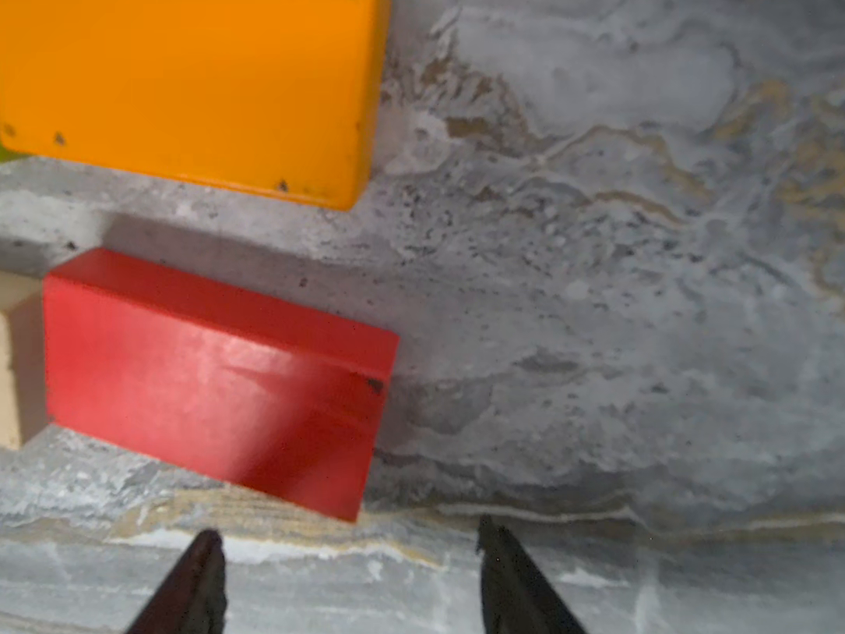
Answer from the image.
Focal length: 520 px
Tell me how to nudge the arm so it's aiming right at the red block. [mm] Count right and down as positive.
[-26, -33]

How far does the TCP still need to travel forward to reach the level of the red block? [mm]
7

